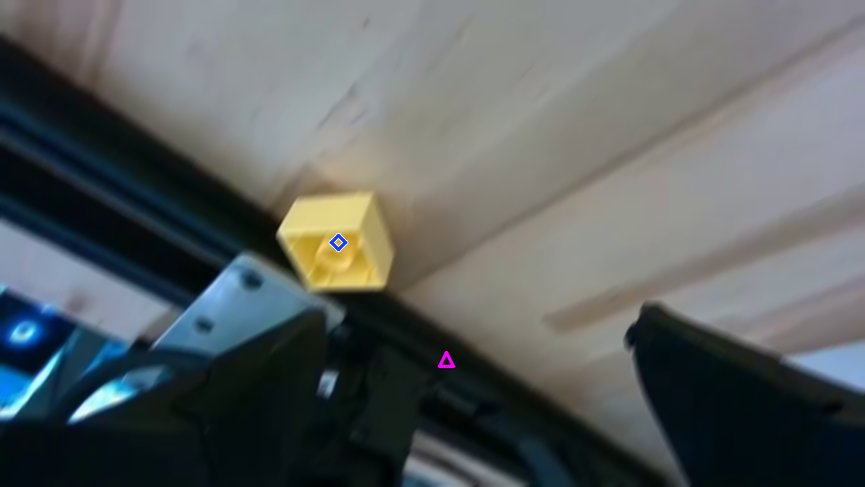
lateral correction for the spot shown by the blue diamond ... Left
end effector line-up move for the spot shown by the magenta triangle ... Left by 0.5 cm / down by 6.9 cm
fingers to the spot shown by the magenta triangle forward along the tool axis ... 8.6 cm
